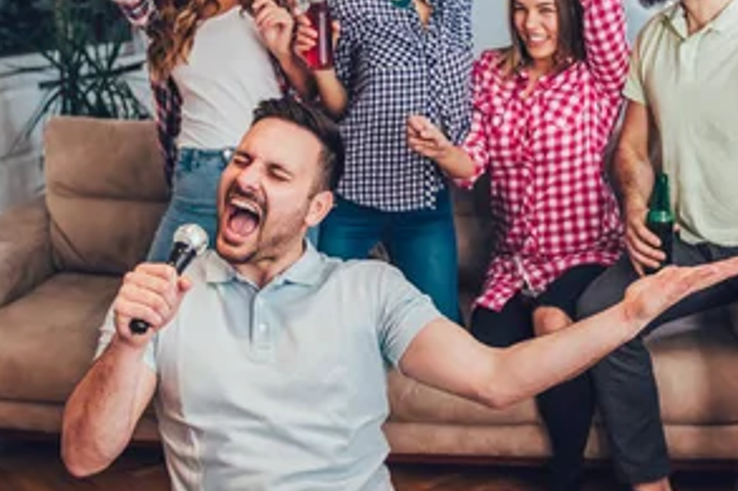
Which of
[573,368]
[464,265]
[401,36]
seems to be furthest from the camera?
[464,265]

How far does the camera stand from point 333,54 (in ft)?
7.27

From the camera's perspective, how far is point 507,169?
7.75 ft

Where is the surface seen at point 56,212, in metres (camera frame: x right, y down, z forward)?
(-0.87, -0.09, 2.94)

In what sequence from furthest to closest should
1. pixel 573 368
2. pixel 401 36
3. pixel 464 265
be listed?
1. pixel 464 265
2. pixel 401 36
3. pixel 573 368

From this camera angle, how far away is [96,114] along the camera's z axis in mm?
4011

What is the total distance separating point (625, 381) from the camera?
216 centimetres

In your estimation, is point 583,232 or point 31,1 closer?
point 583,232

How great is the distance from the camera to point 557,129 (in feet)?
7.43

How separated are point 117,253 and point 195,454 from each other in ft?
5.21

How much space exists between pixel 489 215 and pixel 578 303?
0.55 meters

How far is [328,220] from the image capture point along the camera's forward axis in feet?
7.44

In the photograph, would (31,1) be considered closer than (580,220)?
No

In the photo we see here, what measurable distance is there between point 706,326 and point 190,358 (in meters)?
1.38

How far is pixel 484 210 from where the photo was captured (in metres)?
2.70

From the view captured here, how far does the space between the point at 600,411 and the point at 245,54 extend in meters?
1.09

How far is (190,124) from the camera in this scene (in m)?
2.32

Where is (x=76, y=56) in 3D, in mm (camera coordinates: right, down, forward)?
(-1117, -725, 3974)

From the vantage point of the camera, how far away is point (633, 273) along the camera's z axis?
7.31 ft

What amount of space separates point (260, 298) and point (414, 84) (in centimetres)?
90

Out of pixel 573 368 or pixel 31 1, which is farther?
pixel 31 1

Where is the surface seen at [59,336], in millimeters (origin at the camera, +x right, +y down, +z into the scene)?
(-739, 213, 2540)

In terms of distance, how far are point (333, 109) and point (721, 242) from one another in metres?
0.87
